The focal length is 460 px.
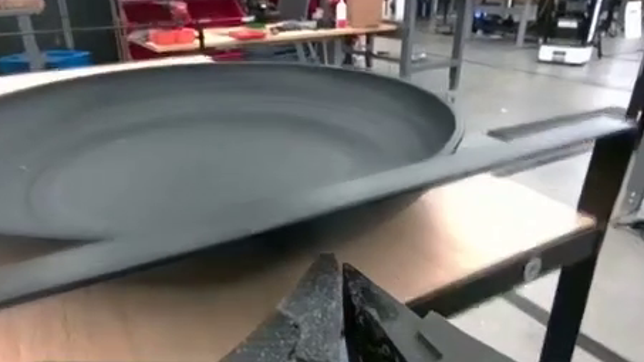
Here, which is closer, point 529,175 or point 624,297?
point 624,297

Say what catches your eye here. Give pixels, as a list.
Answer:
- plate (174, 146)

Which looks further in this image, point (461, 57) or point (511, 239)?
point (461, 57)

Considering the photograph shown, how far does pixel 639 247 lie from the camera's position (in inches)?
78.41

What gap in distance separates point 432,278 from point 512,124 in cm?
350.7

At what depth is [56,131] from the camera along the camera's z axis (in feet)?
0.66

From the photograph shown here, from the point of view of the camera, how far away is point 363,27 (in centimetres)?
320.6

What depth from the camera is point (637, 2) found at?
19.192 ft

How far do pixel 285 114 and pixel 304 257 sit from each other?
0.14 meters

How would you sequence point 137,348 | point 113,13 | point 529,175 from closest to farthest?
1. point 137,348
2. point 529,175
3. point 113,13

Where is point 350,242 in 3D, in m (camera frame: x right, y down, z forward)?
(0.008, 0.018, 0.134)

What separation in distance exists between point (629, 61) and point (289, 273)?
6219 millimetres

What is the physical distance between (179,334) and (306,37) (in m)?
2.96

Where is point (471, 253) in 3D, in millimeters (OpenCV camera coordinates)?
(42, 21, 134)

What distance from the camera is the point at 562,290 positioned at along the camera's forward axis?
0.17m

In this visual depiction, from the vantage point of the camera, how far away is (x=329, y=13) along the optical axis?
324.2 cm

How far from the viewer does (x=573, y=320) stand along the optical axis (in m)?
0.17

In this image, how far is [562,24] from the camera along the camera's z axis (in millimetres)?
5390
